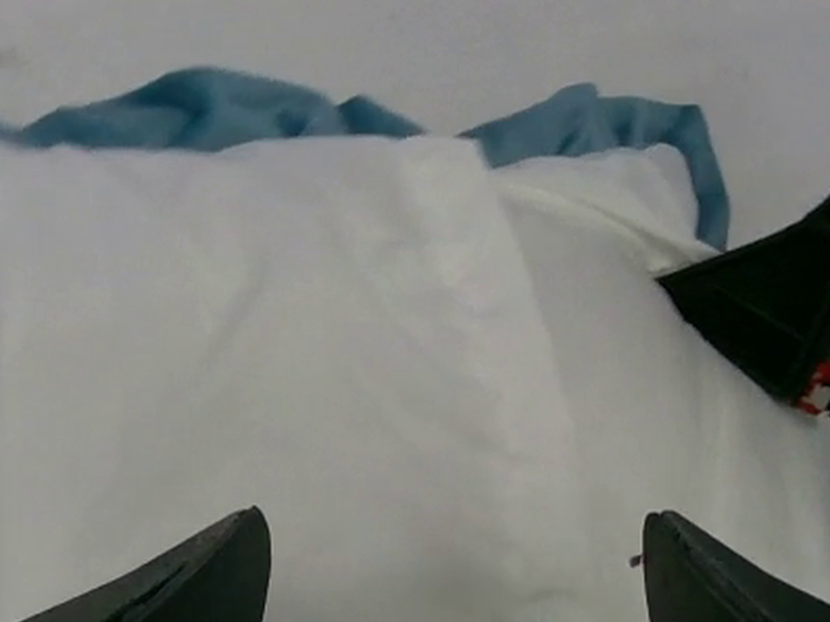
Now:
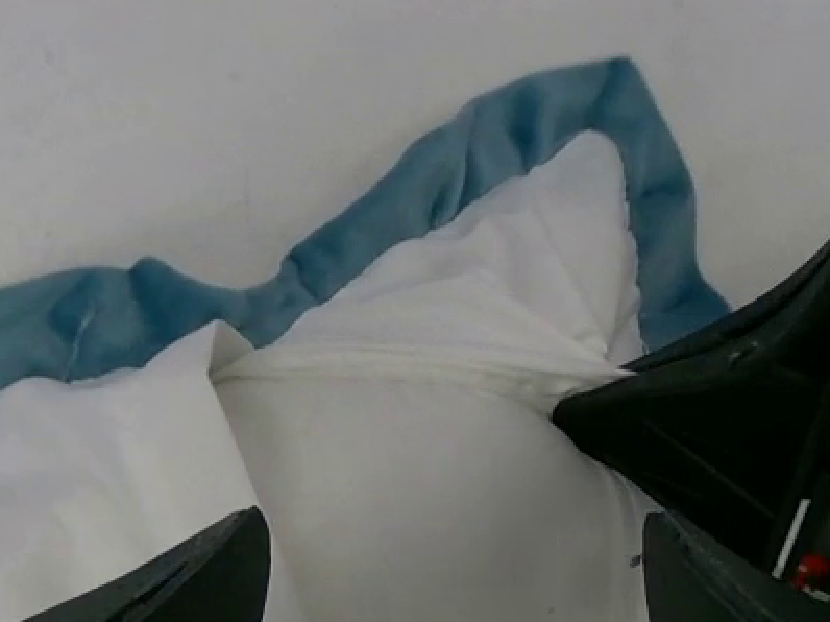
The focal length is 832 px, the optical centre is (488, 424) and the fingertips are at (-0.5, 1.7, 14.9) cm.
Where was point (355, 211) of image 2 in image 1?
[512, 120]
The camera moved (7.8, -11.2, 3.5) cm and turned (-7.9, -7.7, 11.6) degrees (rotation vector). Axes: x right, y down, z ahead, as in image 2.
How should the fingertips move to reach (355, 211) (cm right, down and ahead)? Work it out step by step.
Match in image 1: (512, 120)
Lens distortion: small
Without the rotation = (512, 120) rotated by (7.9, 7.7, -11.6) degrees = (551, -31)
Parallax in y = -31 - 211 = -242 px
Pixels from centre = -31 - 424 = -455 px
Depth = (focal length × move down - pixels from centre × move ahead) / parallax = (832 × (-11.2) - (-455) × 3.5) / (-242) = (-9318.4 - (-1592.5)) / (-242) = -7725.9 / (-242) = 31.9 cm
Right of the camera = (x - centre x) × depth / focal length = (355 - 488) × 31.9 / 832 = -5.1 cm
Down from the camera = (y - centre y) × depth / focal length = (211 - 424) × 31.9 / 832 = -8.2 cm
Offset = (right, down, depth) - fingertips = (-5.1, -8.2, 31.9) - (-0.5, 1.7, 14.9) = (-4.6, -9.9, 17.0) cm
Between the fingers? no
